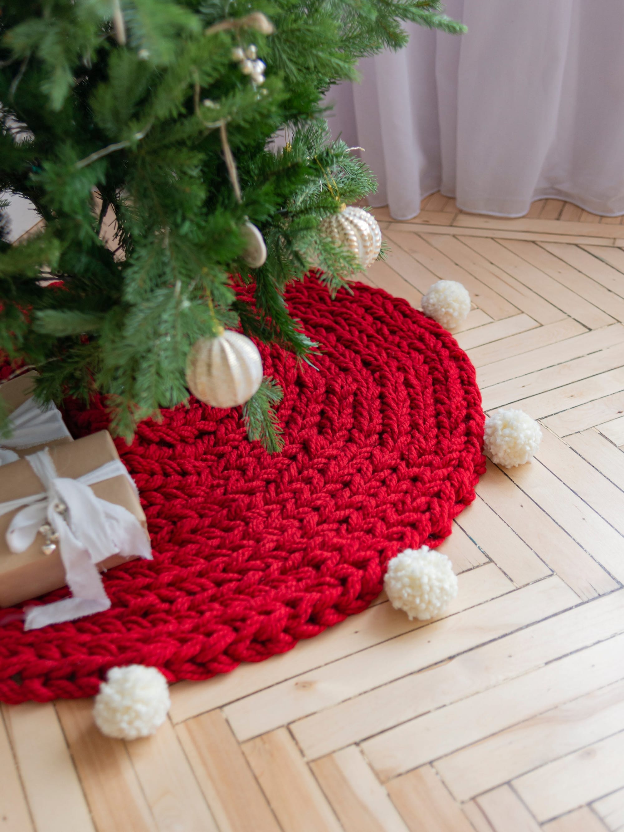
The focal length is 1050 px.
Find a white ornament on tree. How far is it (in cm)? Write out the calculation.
Position in the image: (224, 369)
Opposite edges: (190, 389), (257, 349)
Size in the image = sqrt((257 - 190)**2 + (389 - 349)**2) = 78 px
Actual size ~ 7.3 cm
Distance = focal length * actual size / size in the image = 1050 * 7.3 / 78 = 98.3 cm
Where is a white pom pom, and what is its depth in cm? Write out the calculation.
Position in the image: (131, 702)
Opposite edges: (101, 730), (161, 673)
Size in the image = sqrt((161 - 101)**2 + (730 - 673)**2) = 83 px
Actual size ~ 7.9 cm
Distance = focal length * actual size / size in the image = 1050 * 7.9 / 83 = 99.9 cm
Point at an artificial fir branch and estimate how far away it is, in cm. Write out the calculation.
Position in the image: (265, 416)
Opposite edges: (264, 378), (270, 453)
Size in the image = sqrt((270 - 264)**2 + (453 - 378)**2) = 75 px
Actual size ~ 8.5 cm
Distance = focal length * actual size / size in the image = 1050 * 8.5 / 75 = 119.0 cm
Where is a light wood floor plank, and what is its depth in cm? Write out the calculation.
Position in the image: (323, 648)
Opposite edges: (173, 708), (505, 578)
Size in the image = sqrt((505 - 173)**2 + (708 - 578)**2) = 357 px
Actual size ~ 36.3 cm
Distance = focal length * actual size / size in the image = 1050 * 36.3 / 357 = 106.8 cm
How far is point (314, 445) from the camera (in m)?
1.240
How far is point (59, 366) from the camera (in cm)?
109.8
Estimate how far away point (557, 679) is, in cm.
103.4
